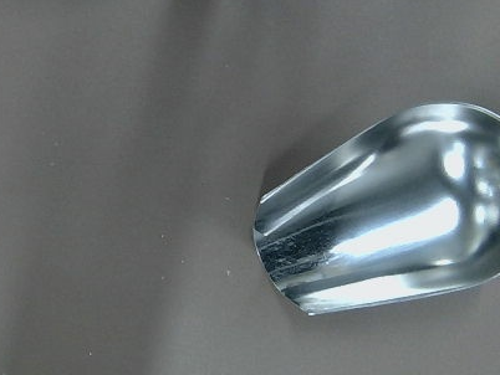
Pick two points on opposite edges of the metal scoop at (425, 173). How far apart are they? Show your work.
True span ≈ 9.8 cm
Opposite edges: (413, 109), (449, 291)
Apparent span = √((449 - 413)² + (291 - 109)²) = 186 px
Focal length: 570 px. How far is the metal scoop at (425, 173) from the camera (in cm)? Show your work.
Distance from the camera = focal length × true span / apparent span = 570 × 9.8 / 186 = 30.0 cm
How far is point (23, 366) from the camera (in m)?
0.338
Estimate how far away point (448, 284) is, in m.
0.304
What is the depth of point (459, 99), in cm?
33.7
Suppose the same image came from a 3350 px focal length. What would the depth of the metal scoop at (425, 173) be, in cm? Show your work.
Distance from the camera = focal length × true span / apparent span = 3350 × 9.8 / 186 = 176.5 cm
